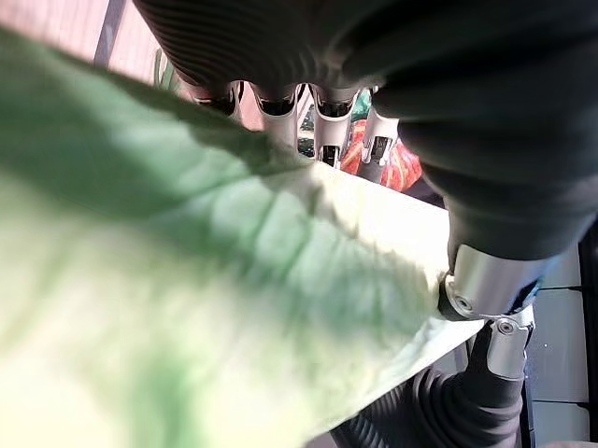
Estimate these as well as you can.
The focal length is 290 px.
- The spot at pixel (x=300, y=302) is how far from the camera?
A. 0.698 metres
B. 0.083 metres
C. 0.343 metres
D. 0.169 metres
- B
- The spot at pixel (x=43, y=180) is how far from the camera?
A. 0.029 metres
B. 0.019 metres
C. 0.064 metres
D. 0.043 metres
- C
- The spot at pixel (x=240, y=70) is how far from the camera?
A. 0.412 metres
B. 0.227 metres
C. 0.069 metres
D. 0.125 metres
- C
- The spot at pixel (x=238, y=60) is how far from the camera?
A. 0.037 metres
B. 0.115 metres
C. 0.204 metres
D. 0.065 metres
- D
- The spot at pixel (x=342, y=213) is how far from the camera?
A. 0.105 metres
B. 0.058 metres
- A
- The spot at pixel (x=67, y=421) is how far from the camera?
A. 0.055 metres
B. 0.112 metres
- A
